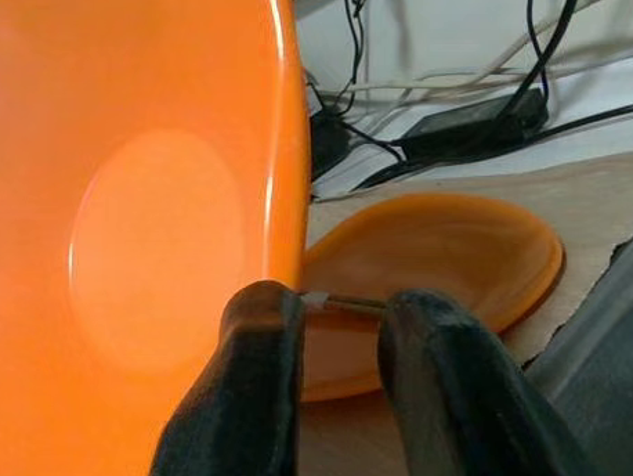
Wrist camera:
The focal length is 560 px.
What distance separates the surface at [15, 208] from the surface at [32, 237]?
13 mm
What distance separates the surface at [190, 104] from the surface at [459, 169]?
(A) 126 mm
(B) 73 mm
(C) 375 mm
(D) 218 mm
C
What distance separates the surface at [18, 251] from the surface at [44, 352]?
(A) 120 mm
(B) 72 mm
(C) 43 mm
C
